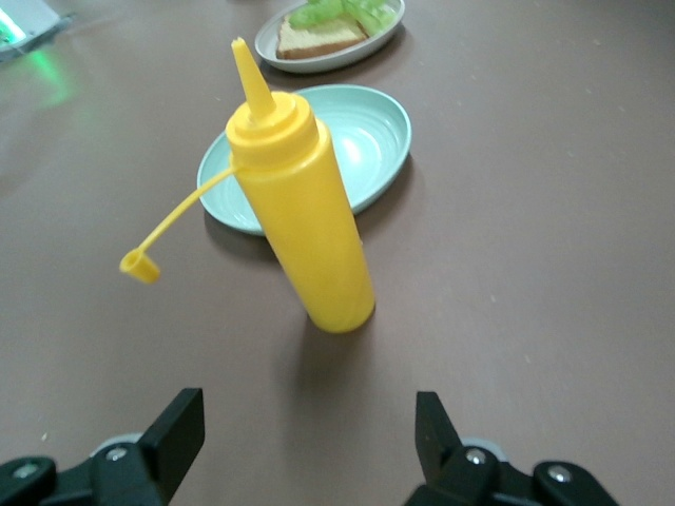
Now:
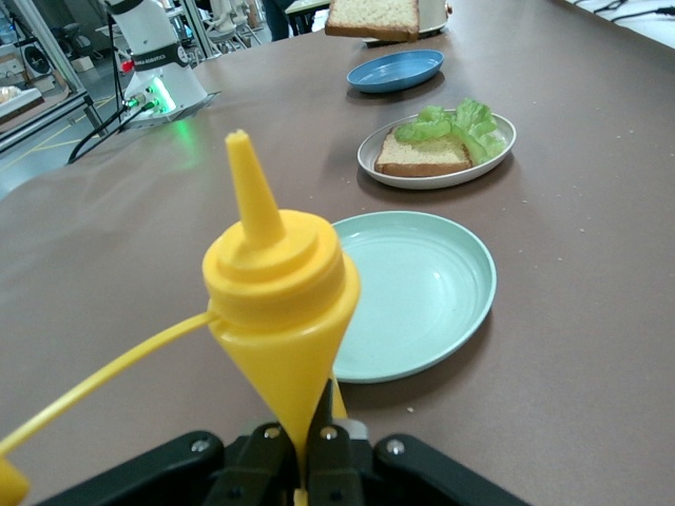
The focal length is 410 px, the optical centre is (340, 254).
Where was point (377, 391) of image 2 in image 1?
hidden
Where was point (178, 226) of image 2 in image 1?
[80, 154]
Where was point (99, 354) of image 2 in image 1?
[39, 285]
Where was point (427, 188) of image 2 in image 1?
[331, 67]
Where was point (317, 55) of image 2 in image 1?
out of view
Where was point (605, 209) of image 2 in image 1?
[490, 57]
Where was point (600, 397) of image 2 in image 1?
[505, 195]
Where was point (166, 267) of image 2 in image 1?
[81, 194]
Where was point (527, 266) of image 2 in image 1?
[433, 114]
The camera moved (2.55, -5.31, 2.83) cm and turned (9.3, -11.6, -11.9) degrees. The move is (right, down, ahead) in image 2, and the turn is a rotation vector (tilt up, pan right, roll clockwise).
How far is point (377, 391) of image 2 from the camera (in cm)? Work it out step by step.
Match in image 1: hidden, so can't triangulate
Depth by eye ≈ 28.8 cm
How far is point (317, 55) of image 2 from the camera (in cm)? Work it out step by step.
Match in image 1: out of view, so can't triangulate
Depth by eye ≈ 119.1 cm
